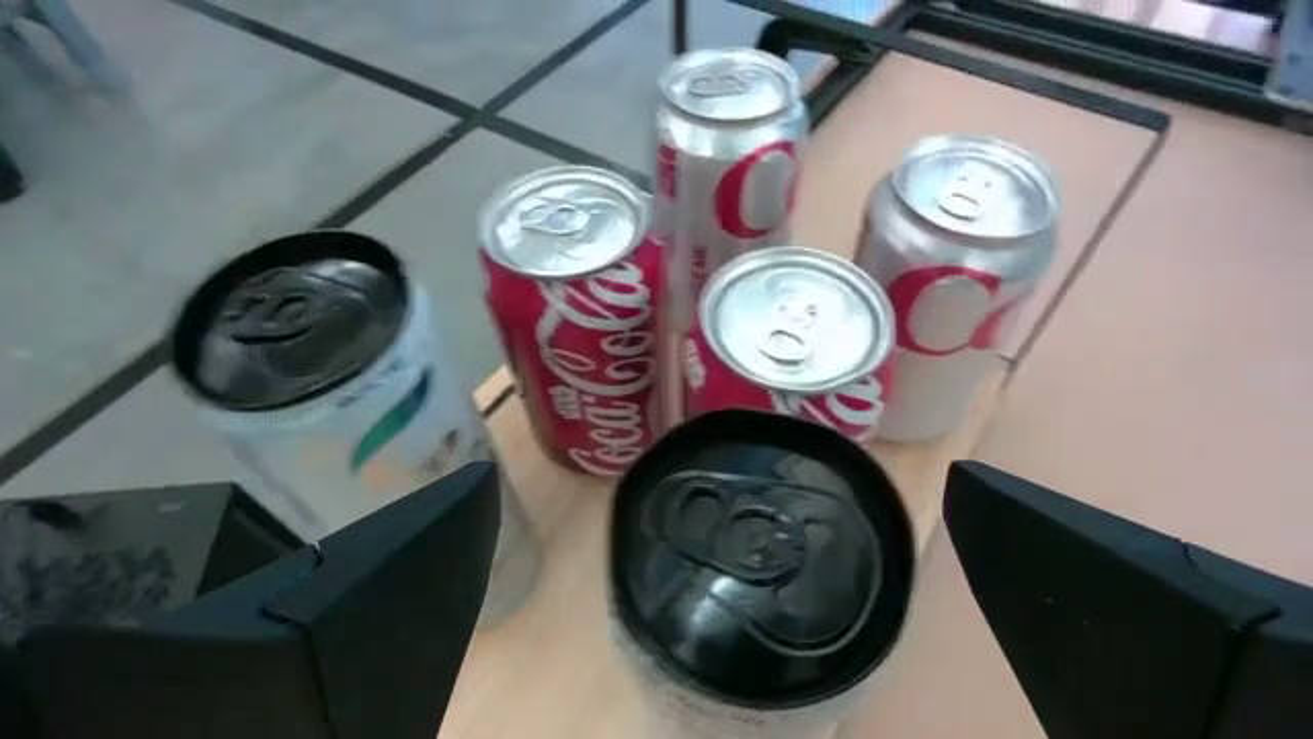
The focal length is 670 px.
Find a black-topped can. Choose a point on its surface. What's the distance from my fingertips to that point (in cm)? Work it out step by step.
Where the fingertips would meet: at (724, 492), depth ≈ 11.0 cm
Black-topped can: at (758, 538), depth ≈ 11.9 cm
Forward = object depth - fingertip depth = 11.9 - 11.0 = 0.9 cm
Right of the fingertips ≈ 0.7 cm
Down from the fingertips ≈ 1.0 cm
Straight-line distance = √(forward² + right² + down²) = √(0.9² + 0.7² + 1.0²) = 1.5 cm
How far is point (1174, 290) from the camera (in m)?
0.417
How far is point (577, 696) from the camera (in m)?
0.240
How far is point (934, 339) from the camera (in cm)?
24.2
